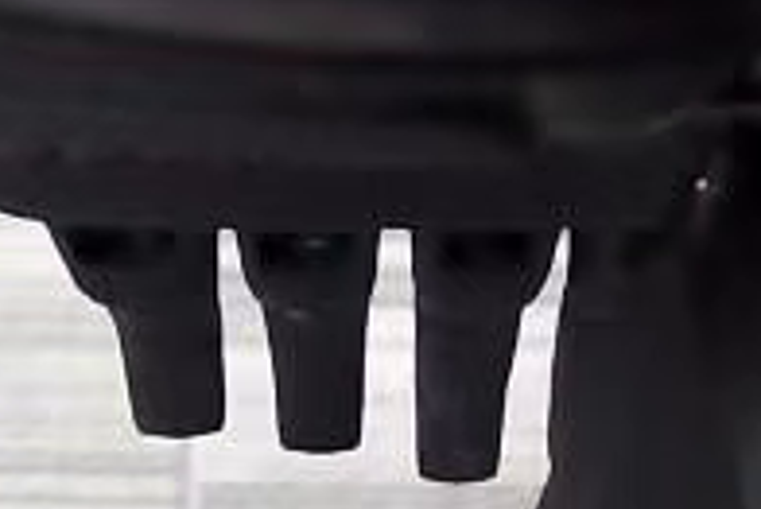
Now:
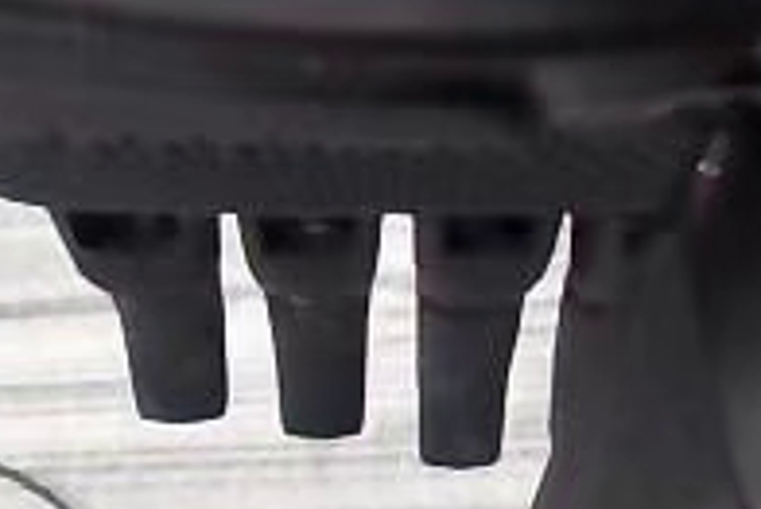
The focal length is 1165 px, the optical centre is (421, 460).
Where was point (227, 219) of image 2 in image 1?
on the gripper
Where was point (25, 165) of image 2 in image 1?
on the gripper
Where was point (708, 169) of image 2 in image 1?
on the gripper
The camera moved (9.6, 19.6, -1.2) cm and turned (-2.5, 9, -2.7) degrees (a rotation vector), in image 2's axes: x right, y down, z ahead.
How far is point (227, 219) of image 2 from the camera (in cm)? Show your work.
Match in image 1: it moves with the camera, so can't triangulate
Depth by eye ≈ 7.7 cm
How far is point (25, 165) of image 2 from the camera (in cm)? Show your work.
Match in image 1: it moves with the camera, so can't triangulate
Depth by eye ≈ 6.0 cm
